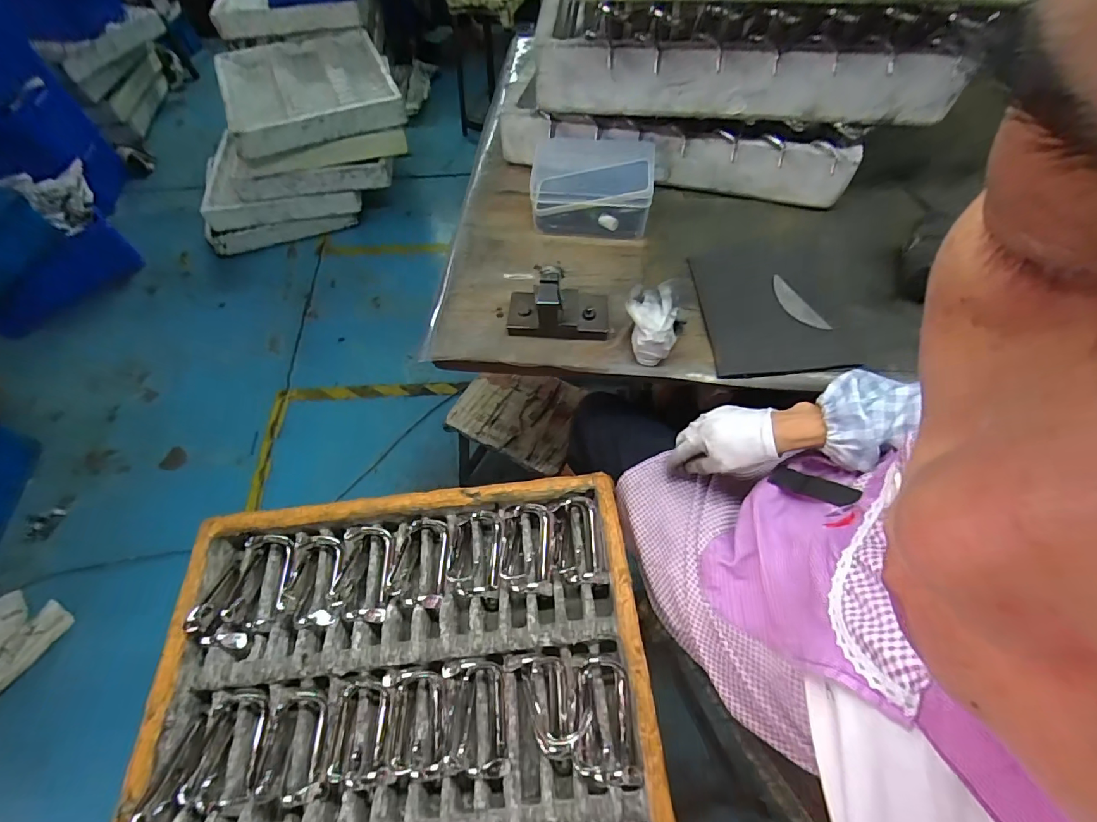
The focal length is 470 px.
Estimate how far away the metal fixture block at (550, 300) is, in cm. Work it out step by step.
Edge pixels: (509, 305), (608, 305)
Physical size ~ 13.1 cm
Size in pixels = 608 - 509 = 99 px
Depth = focal length * physical size / size in pixels = 470 * 13.1 / 99 = 62.2 cm
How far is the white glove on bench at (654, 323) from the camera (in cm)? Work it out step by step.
Edge pixels: (654, 286), (654, 366)
Physical size ~ 10.3 cm
Size in pixels = 366 - 286 = 80 px
Depth = focal length * physical size / size in pixels = 470 * 10.3 / 80 = 60.5 cm
